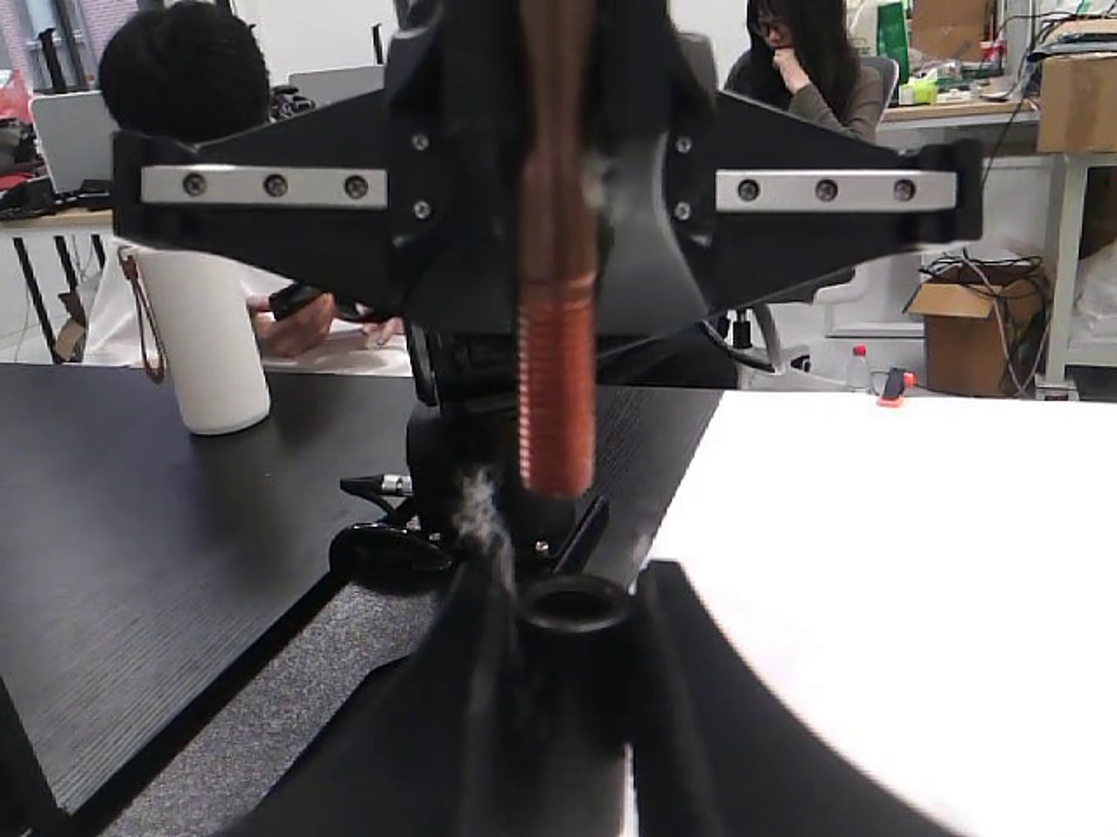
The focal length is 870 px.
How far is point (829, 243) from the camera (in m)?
0.161
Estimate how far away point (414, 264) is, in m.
0.141
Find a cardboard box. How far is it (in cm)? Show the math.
Position in the image: (1079, 82)
Edges: (1076, 56), (1076, 152)
Span in the image = 152 - 56 = 96 px
Real span ≈ 22.6 cm
Distance from the camera = focal length × real span / span in the image = 870 × 22.6 / 96 = 204.8 cm
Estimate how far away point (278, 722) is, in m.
0.410
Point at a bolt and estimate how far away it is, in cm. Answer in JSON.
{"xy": [273, 183], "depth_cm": 14.6}
